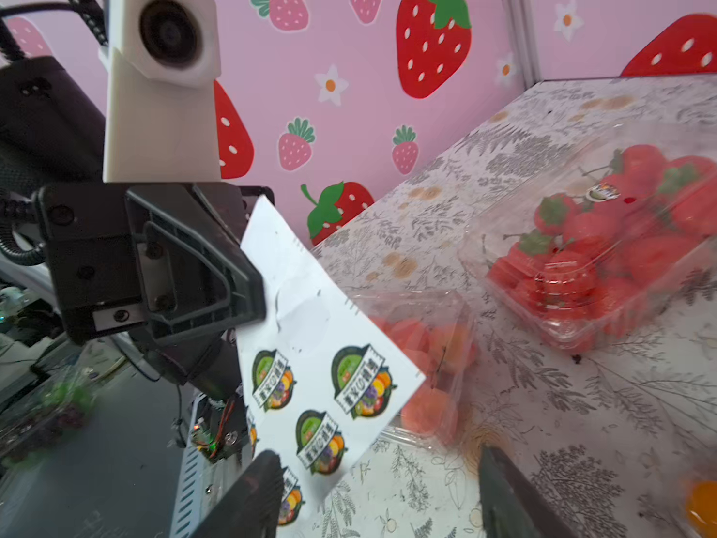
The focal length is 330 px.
[request] Which vertical adjustment, up or down in the camera picture, aims the jaws straight at the sticker sheet seen at (330, 380)?
[reply] up
[request] Do you know how far the fingertips are from the small sticker seen at (272, 372)?
[reply] ~4.5 cm
[request] Forward gap along the gripper's pointing direction between gripper tips and the sticker sheet seen at (330, 380)?
[reply] ~1.1 cm
[request] For alignment with the sticker sheet seen at (330, 380), what lateral step should the arm take?
[reply] left 1.4 cm
